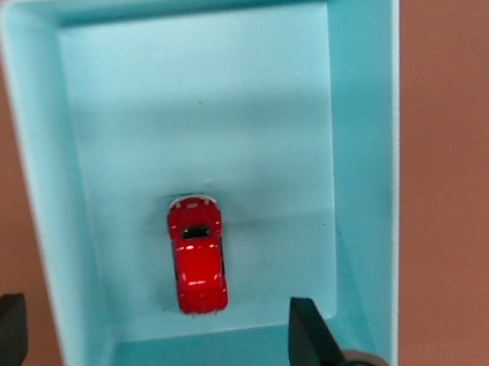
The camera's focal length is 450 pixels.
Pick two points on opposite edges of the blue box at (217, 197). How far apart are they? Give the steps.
True span ≈ 23.8 cm
Edges: (33, 217), (396, 179)
Span in pixels = √((396 - 33)² + (217 - 179)²) = 365 px
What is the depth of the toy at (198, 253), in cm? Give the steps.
True span ≈ 9.9 cm
Edges: (191, 195), (206, 312)
Span in pixels = √((206 - 191)² + (312 - 195)²) = 118 px
Depth = focal length · true span / span in pixels = 450 · 9.9 / 118 = 37.8 cm
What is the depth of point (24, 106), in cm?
28.3
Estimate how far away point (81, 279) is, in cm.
36.1
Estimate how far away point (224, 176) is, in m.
0.390
